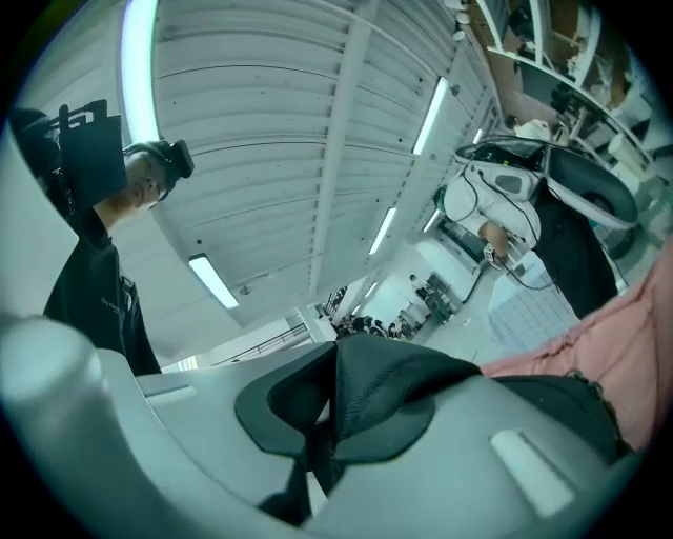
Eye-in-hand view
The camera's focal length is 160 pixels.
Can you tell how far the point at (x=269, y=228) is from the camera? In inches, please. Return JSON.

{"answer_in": 83}

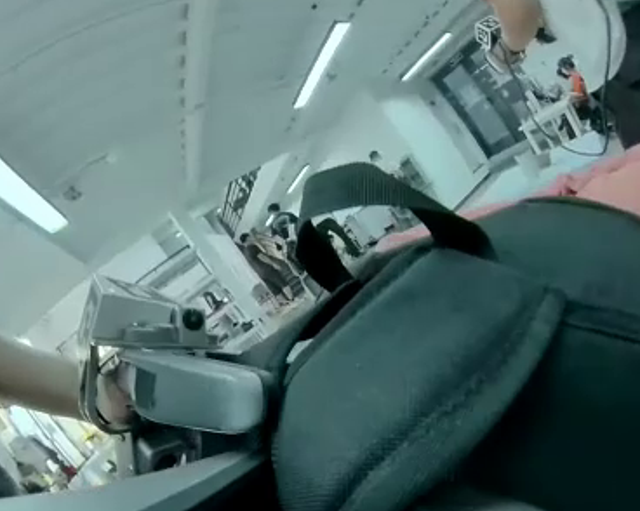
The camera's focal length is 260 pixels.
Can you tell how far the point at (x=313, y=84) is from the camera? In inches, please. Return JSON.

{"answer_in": 119}

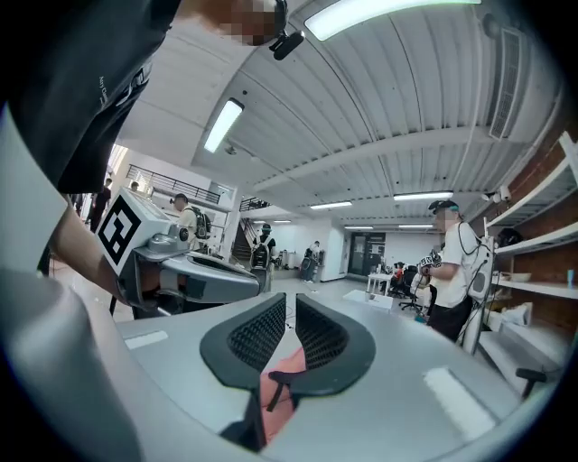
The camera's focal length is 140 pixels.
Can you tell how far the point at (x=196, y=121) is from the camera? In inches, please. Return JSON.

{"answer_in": 63}

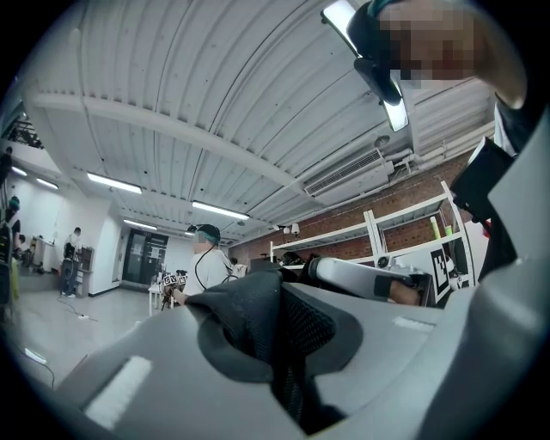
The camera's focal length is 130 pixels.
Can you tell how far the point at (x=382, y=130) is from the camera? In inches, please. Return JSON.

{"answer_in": 47}

